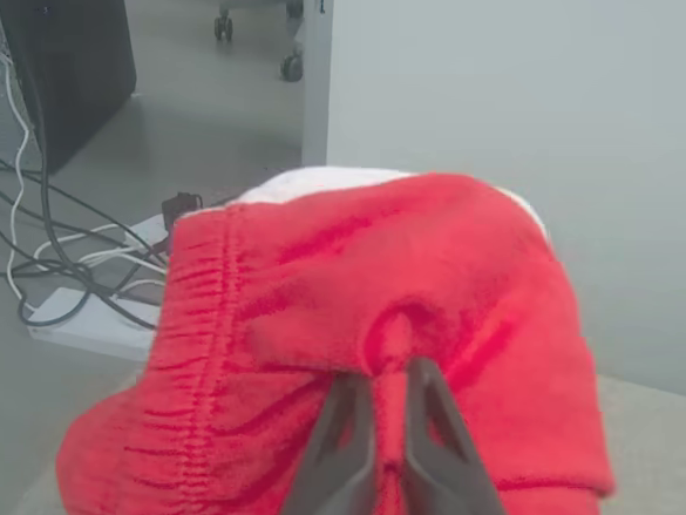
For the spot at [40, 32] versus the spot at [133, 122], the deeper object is the spot at [133, 122].
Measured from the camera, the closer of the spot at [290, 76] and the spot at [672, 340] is the spot at [672, 340].
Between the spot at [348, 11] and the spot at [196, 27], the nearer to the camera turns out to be the spot at [348, 11].
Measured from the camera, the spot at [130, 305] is 0.91m away.
